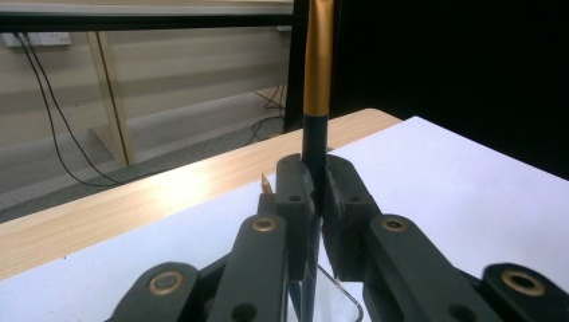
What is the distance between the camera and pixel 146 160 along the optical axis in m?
1.534

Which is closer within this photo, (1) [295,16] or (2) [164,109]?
(1) [295,16]

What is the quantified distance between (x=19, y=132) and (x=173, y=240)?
3.864 feet

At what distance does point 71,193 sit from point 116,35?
68.8 centimetres

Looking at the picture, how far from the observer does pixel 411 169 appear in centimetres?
42.6

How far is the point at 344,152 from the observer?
446 mm

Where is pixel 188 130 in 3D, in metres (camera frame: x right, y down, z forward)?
(-0.573, -0.181, 1.730)

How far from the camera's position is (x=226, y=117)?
6.333ft

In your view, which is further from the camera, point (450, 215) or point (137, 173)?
point (137, 173)

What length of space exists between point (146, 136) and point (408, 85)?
1292 millimetres

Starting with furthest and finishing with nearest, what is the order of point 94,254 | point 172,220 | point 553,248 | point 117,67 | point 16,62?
point 117,67 > point 16,62 > point 553,248 > point 172,220 > point 94,254

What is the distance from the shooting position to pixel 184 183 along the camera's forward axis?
14.72 inches

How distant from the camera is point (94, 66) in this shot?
113.0 centimetres

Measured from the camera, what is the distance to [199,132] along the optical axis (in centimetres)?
178.5

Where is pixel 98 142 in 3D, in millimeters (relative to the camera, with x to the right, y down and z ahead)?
(-828, -81, 1285)

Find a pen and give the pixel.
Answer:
[318, 101]

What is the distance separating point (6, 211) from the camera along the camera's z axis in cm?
111.6

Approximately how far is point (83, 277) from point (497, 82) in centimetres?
118.9
